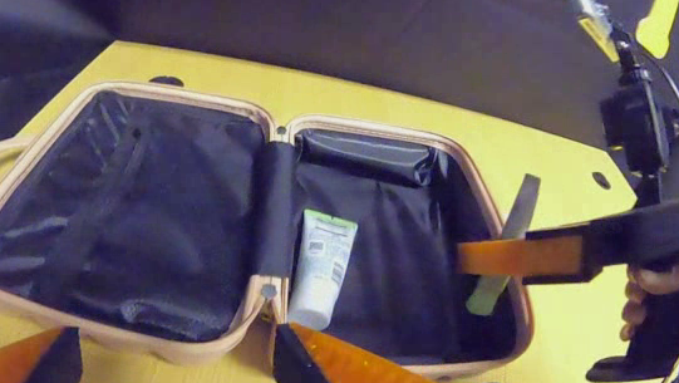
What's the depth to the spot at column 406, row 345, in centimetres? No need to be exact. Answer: around 33 centimetres
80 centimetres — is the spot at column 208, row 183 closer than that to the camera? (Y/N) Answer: Y
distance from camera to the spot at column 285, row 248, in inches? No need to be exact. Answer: around 12 inches
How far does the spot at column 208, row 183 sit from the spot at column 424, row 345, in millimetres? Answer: around 264 millimetres
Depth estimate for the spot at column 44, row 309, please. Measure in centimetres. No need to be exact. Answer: around 21 centimetres
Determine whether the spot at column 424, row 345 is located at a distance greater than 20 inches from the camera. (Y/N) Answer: N
